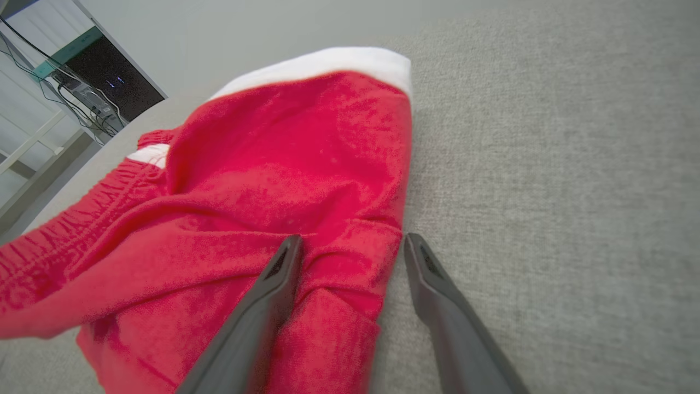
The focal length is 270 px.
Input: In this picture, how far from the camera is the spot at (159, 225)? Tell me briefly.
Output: 11cm.
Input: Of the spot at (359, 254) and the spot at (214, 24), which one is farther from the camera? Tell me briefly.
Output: The spot at (214, 24).
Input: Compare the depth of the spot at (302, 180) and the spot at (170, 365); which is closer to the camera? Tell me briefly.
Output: Pretty sure it's the spot at (170, 365).
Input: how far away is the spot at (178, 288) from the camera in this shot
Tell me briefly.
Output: The depth is 9cm.
